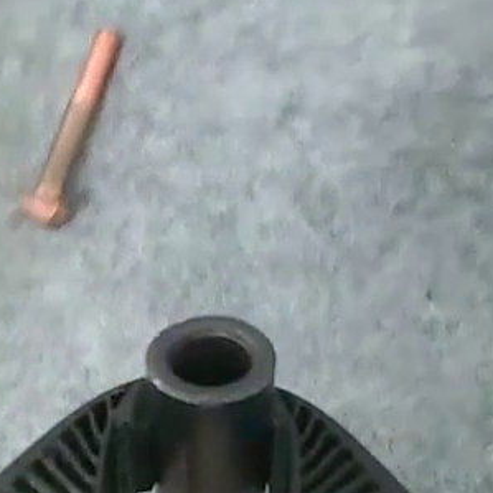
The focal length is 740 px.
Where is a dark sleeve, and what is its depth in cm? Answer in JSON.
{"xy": [210, 483], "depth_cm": 11.9}
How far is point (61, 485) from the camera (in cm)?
10.1
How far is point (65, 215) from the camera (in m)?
0.270
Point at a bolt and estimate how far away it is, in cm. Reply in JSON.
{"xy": [71, 154], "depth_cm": 26.8}
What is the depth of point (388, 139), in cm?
26.5
